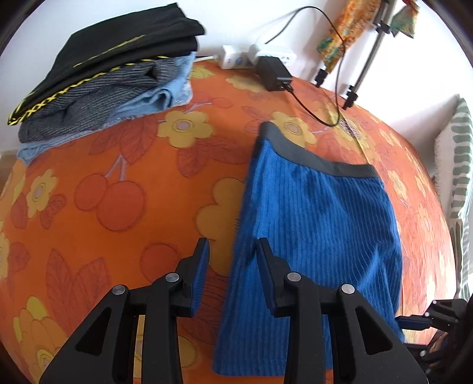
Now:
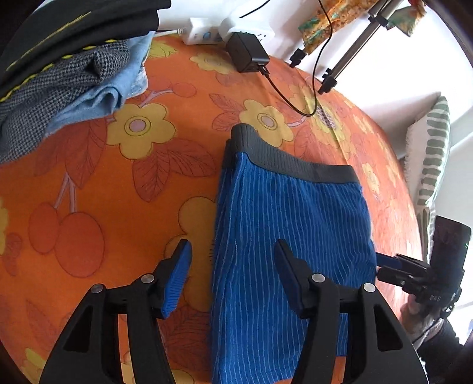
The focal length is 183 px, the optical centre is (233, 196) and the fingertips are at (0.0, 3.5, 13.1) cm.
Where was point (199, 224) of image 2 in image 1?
[229, 198]
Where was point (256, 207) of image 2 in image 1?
[279, 187]
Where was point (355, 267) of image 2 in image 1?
[379, 255]
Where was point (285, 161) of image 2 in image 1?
[307, 156]
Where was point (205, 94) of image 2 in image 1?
[239, 106]
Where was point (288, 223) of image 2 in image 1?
[309, 205]
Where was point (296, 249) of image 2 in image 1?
[317, 229]
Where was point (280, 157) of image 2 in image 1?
[302, 152]
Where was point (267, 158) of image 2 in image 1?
[290, 152]
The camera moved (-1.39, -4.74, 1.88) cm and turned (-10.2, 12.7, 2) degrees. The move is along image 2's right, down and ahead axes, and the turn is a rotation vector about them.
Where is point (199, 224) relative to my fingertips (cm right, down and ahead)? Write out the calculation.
Same point in image 1: (229, 198)
Lens distortion: small
Without the rotation = (229, 198) rotated by (10.2, -12.7, -2) degrees = (187, 165)
Parallax in y = 165 - 224 = -59 px
Pixels from centre = 165 - 196 = -31 px
Depth = (focal length * move down - pixels from centre * move ahead) / parallax = (183 * (-4.74) - (-31) * 1.88) / (-59) = (-867.42 - (-58.28)) / (-59) = -809.14 / (-59) = 13.7 cm
Right of the camera = (x - centre x) * depth / focal length = (199 - 233) * 13.7 / 183 = -2.5 cm
Down from the camera = (y - centre y) * depth / focal length = (224 - 196) * 13.7 / 183 = 2.1 cm
From the fingertips = (right, down, depth) - fingertips = (-2.5, 2.1, 13.7) - (0.0, 3.5, 13.1) = (-2.5, -1.4, 0.6) cm
Between the fingers? maybe
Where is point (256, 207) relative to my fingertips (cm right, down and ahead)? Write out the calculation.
Same point in image 1: (279, 187)
Lens distortion: small
Without the rotation = (279, 187) rotated by (10.2, -12.7, -2) degrees = (237, 153)
Parallax in y = 153 - 207 = -54 px
Pixels from centre = 153 - 196 = -43 px
Depth = (focal length * move down - pixels from centre * move ahead) / parallax = (183 * (-4.74) - (-43) * 1.88) / (-54) = (-867.42 - (-80.84)) / (-54) = -786.58 / (-54) = 14.6 cm
Right of the camera = (x - centre x) * depth / focal length = (256 - 233) * 14.6 / 183 = 1.8 cm
Down from the camera = (y - centre y) * depth / focal length = (207 - 196) * 14.6 / 183 = 0.9 cm
From the fingertips = (right, down, depth) - fingertips = (1.8, 0.9, 14.6) - (0.0, 3.5, 13.1) = (1.8, -2.6, 1.5) cm
Between the fingers? no
